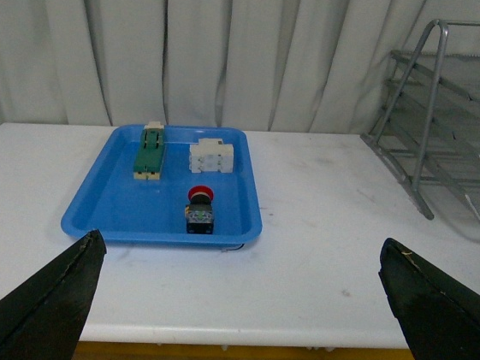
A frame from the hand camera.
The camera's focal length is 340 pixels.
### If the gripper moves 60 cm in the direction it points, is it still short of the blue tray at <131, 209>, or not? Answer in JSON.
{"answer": false}

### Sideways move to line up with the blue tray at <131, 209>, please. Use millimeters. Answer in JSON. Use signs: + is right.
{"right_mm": -120}

